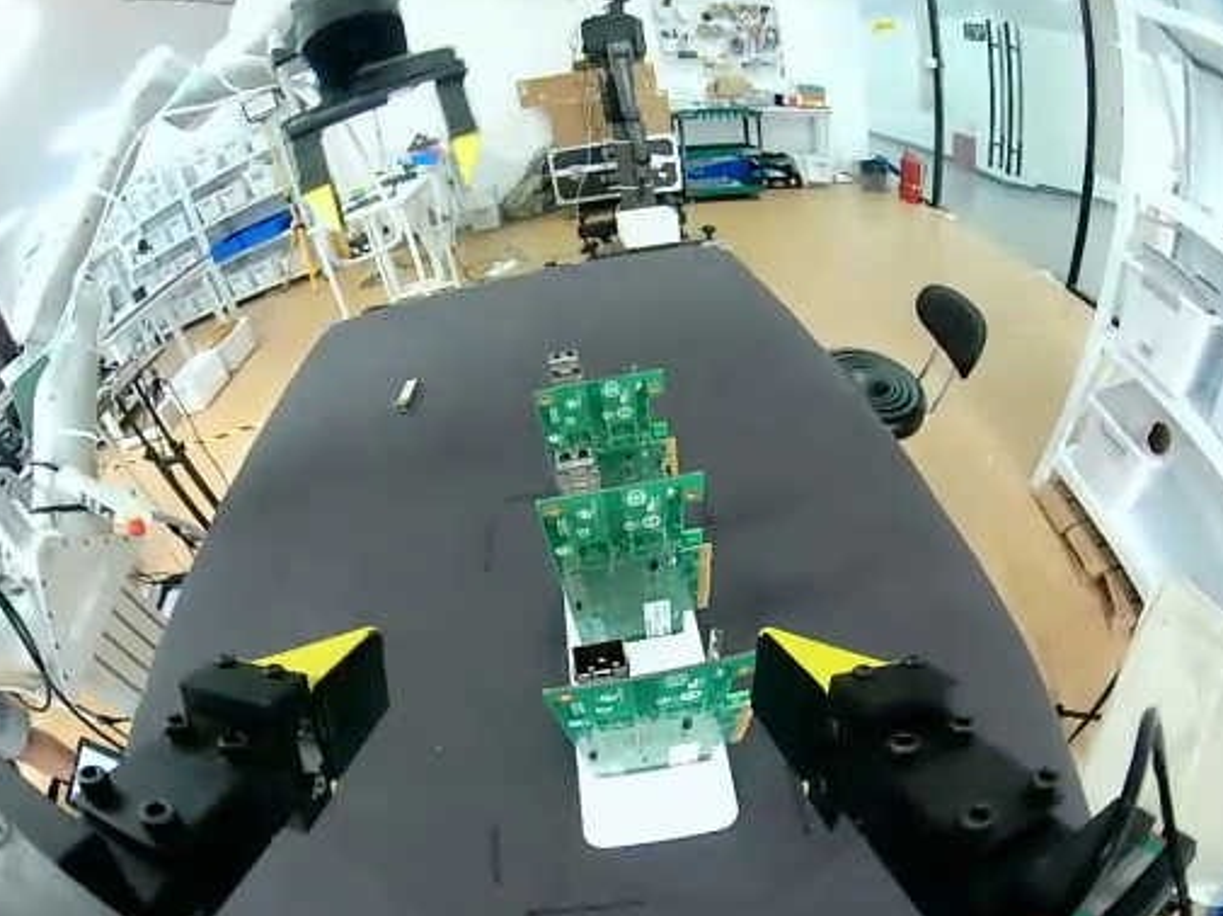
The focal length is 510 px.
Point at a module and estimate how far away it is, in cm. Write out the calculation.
Position in the image: (633, 565)
Opposite edges: (557, 575), (710, 549)
Span in the image = √((710 - 557)² + (575 - 549)²) = 155 px
Physical span ≈ 6.9 cm
Depth = focal length × physical span / span in the image = 510 × 6.9 / 155 = 22.7 cm
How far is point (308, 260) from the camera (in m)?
3.238
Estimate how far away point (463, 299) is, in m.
0.741
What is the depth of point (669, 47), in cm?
277.5
